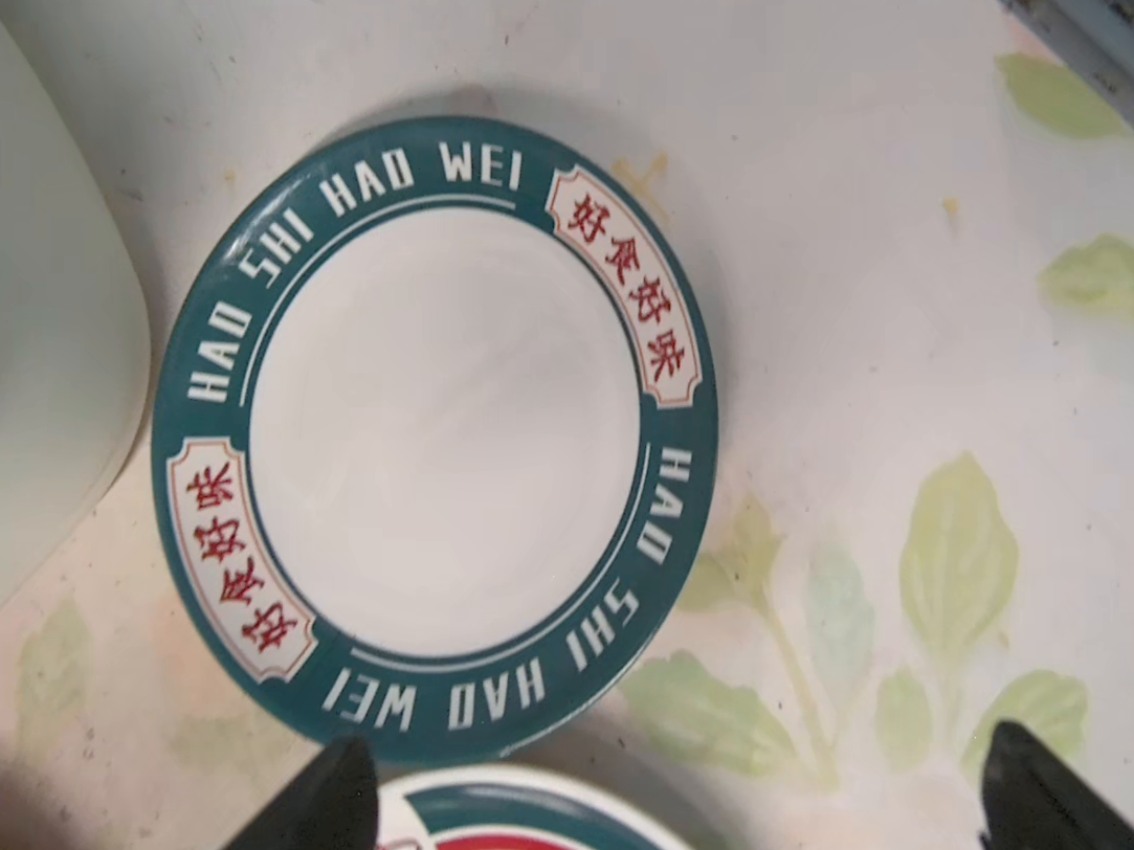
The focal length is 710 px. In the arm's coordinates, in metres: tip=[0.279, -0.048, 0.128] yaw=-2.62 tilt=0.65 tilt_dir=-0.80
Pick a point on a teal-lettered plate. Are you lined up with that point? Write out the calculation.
Teal-lettered plate: at (437, 412)
Spot straight below the gripper: (733, 598)
Error right in the picture: about -0.096 m
Error up in the picture: about 0.052 m
Picture right, in the arm's axes = (cos(yaw), sin(yaw)) = (cos(-2.62), sin(-2.62)) = (-0.867, -0.498)
Picture up, in the arm's axes = (-sin(yaw), cos(yaw)) = (0.498, -0.867)
Move = error right * picture right + error up * picture up = -0.096 * (-0.867, -0.498) + 0.052 * (0.498, -0.867) = (0.109, 0.003) m
New position = tip + move = (0.279, -0.048) + (0.109, 0.003) = (0.388, -0.045) m
Length of the move = sqrt(0.109^2 + 0.003^2) = 0.109 m
Lined up (within 0.02 m)? 0.109 >= 0.02, so no
